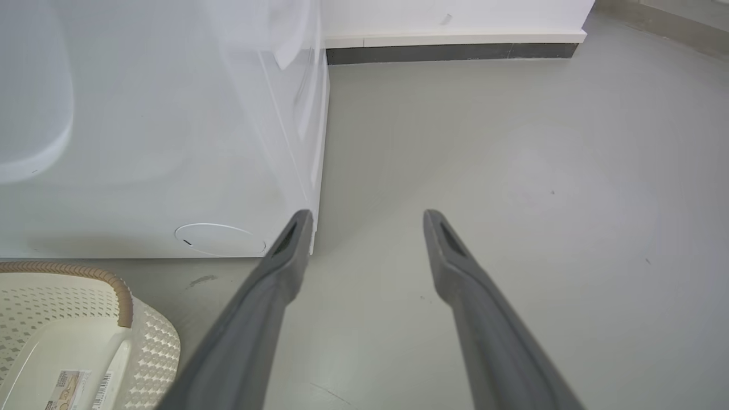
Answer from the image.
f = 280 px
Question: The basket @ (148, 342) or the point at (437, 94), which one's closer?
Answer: basket @ (148, 342)

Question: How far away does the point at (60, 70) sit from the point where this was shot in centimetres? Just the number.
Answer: 19.1

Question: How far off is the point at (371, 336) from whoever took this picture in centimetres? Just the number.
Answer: 39.8

